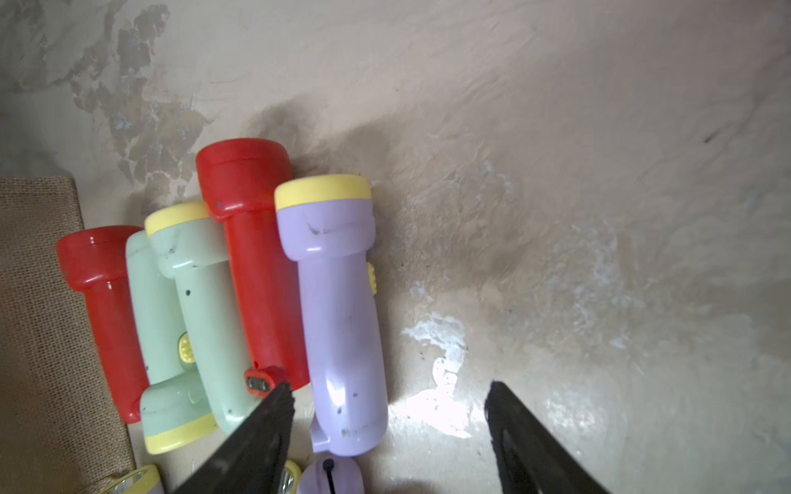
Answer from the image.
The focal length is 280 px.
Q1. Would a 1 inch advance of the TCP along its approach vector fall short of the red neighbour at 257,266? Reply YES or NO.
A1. YES

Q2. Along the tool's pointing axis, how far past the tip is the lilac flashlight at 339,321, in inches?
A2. 1.4 inches

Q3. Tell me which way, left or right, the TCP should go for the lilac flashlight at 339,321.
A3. Left

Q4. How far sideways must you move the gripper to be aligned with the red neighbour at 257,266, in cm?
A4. 6.8 centimetres to the left

